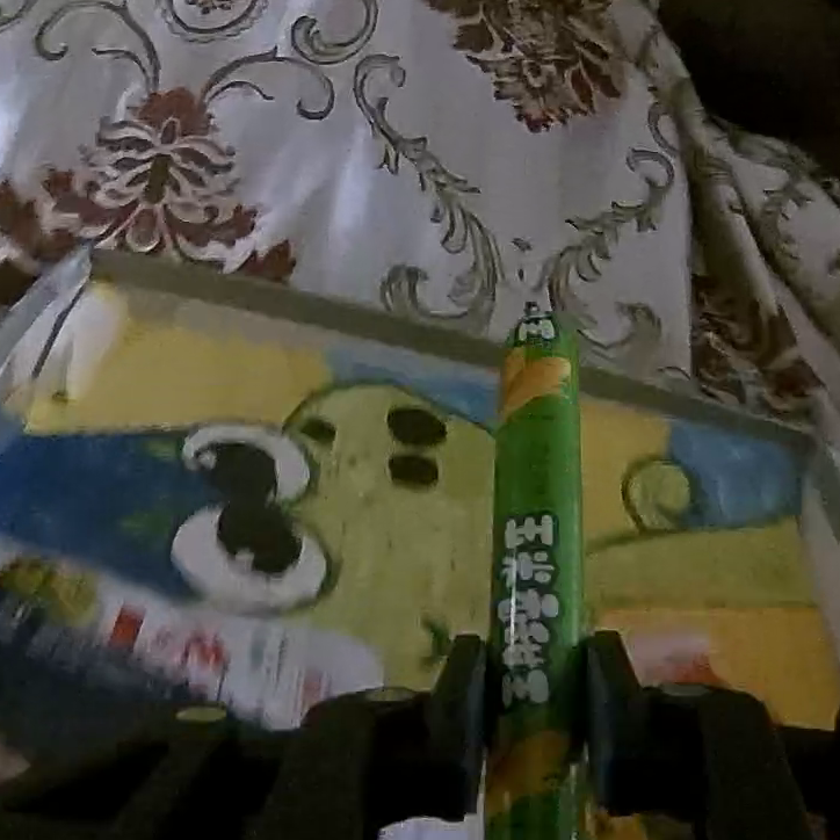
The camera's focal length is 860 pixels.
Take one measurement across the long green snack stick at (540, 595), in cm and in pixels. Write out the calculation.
Physical size ≈ 1.5 cm
Edge pixels: (492, 594), (581, 596)
Size in pixels = √((581 - 492)² + (596 - 594)²) = 89 px
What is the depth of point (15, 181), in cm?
32.6
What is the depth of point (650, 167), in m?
0.532
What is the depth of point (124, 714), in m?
0.204
